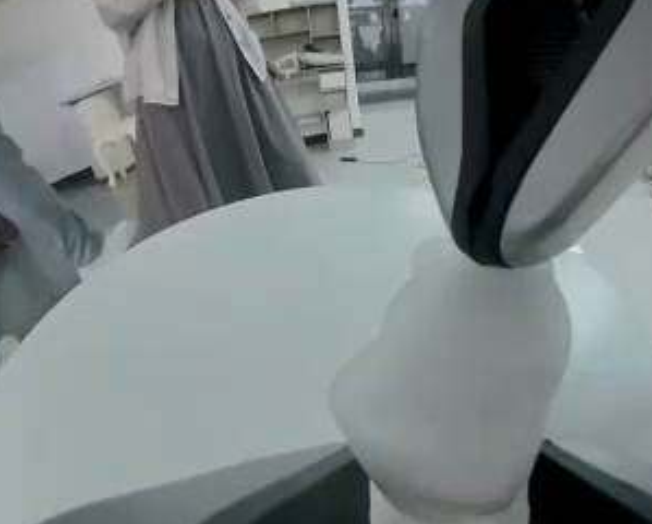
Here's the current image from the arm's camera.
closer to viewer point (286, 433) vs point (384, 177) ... point (286, 433)
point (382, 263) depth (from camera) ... 255 mm
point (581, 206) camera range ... 53 mm
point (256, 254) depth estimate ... 306 mm
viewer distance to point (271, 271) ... 280 mm
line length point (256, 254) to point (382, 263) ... 117 mm
